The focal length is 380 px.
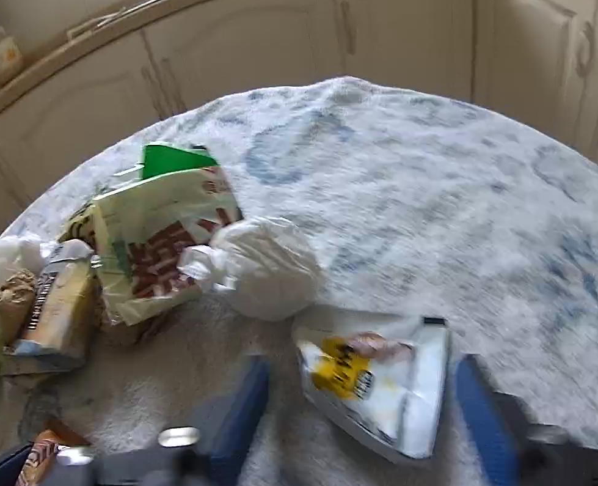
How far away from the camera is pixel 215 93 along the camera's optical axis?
796 mm

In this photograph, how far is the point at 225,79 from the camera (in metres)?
0.779

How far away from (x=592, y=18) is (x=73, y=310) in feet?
2.996

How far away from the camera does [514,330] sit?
0.115 metres

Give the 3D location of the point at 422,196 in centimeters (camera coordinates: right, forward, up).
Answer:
(5.9, 17.2, 2.3)

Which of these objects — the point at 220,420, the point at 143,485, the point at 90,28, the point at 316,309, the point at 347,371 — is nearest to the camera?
the point at 143,485

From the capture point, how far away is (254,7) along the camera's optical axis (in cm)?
68.7

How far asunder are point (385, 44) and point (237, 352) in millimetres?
910

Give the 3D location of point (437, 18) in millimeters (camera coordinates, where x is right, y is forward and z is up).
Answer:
(335, 813, 595)

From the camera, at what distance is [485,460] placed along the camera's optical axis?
0.234ft

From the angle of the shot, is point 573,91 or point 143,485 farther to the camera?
point 573,91

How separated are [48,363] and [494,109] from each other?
114.3 cm

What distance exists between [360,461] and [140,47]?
0.811 meters

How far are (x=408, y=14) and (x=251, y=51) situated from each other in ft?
1.309

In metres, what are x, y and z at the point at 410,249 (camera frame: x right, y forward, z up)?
(0.046, 0.152, -0.002)

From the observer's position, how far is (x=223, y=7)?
2.181ft

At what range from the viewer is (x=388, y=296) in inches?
5.47

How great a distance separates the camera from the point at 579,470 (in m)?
0.049

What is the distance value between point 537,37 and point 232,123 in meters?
0.825

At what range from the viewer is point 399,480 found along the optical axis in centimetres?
9.3

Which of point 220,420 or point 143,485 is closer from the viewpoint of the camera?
point 143,485

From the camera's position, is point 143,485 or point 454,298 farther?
point 454,298

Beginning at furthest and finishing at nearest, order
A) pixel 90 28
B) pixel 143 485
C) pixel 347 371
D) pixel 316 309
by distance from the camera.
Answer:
pixel 90 28
pixel 316 309
pixel 347 371
pixel 143 485
